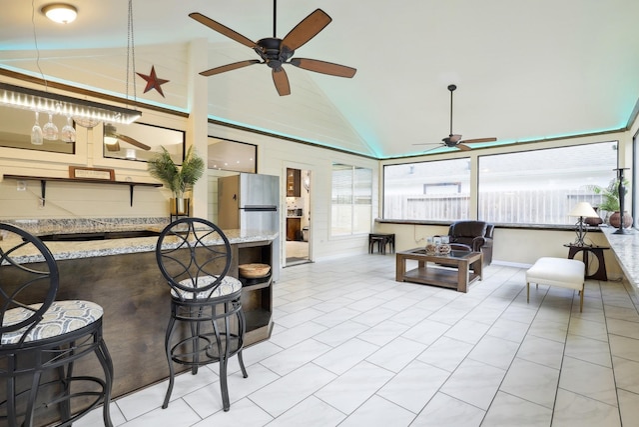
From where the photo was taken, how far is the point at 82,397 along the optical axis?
1833 mm

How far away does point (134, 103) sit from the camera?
4168 millimetres

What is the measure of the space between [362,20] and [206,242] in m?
3.95

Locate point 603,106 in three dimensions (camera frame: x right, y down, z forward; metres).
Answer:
(4.58, -1.72, 5.09)

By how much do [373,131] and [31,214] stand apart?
6.30 m

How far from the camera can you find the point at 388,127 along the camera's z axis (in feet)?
23.4

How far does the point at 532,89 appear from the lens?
5.08 meters

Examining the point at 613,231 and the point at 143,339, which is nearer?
the point at 143,339

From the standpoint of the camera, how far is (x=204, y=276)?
2186 millimetres

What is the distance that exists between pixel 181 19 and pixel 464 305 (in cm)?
478

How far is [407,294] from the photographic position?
14.3ft

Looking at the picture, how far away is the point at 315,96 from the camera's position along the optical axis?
21.7 feet

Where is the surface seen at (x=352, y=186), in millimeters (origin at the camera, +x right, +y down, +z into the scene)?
(842, -679, 7957)

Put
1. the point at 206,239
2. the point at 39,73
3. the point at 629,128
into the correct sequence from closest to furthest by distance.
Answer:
the point at 206,239 < the point at 39,73 < the point at 629,128

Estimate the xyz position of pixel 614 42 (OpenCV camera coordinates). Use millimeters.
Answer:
(3697, -2139, 3961)

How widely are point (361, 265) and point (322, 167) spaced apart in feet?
7.63

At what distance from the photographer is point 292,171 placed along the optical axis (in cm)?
1054

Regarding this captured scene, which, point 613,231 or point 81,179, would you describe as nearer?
point 81,179

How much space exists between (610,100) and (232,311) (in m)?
6.35

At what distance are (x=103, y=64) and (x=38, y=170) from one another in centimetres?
149

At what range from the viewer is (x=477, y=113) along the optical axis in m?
5.92

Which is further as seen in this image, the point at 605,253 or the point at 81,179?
the point at 605,253

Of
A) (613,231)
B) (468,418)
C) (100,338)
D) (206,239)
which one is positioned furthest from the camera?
(613,231)
